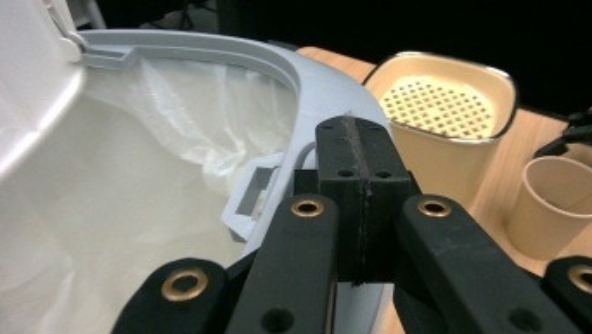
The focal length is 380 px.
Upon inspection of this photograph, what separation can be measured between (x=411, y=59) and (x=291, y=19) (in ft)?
4.17

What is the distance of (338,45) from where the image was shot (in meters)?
1.46

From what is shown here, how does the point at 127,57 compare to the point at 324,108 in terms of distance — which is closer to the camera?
the point at 324,108

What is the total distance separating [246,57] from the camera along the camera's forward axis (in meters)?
0.18

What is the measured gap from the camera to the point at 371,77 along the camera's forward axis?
381 mm

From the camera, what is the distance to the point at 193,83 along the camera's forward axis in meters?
0.20

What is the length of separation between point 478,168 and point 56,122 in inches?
12.66

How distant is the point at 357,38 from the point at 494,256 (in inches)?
55.63

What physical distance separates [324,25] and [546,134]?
1108 millimetres

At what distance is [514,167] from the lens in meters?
0.46

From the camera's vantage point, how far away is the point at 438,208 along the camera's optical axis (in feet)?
0.25

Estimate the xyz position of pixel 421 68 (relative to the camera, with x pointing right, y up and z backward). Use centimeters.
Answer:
(14.1, 11.1, -41.0)

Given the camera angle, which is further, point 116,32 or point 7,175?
point 116,32

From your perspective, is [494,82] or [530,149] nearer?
[494,82]

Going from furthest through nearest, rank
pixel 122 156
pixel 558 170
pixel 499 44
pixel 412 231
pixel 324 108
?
pixel 499 44 > pixel 558 170 > pixel 122 156 > pixel 324 108 > pixel 412 231

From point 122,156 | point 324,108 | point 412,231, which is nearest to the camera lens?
point 412,231

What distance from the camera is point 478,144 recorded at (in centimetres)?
30.3

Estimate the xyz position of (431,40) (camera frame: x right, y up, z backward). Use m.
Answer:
(0.433, 0.402, -1.156)

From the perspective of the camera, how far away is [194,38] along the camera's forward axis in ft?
0.61

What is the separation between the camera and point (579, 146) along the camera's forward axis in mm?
471

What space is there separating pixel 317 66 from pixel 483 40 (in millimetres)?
1084

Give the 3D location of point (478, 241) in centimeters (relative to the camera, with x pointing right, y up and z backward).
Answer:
(3.2, -1.3, -6.4)

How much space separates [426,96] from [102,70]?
1.017ft
